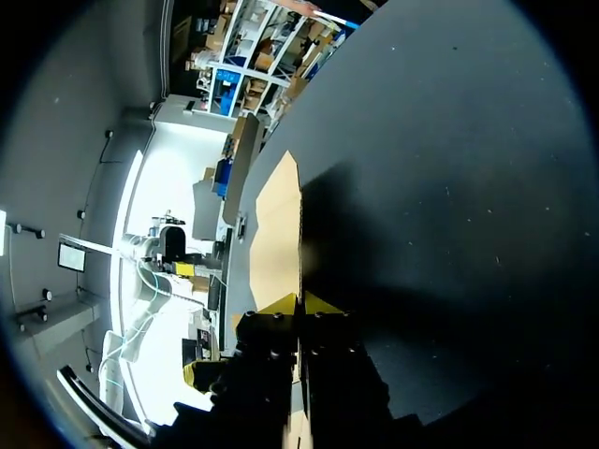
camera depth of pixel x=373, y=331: 11 centimeters
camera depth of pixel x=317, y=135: 24 centimeters
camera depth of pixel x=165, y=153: 286 centimeters
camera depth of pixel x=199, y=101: 290 centimeters
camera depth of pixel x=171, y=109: 271 centimeters
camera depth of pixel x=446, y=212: 8 centimeters
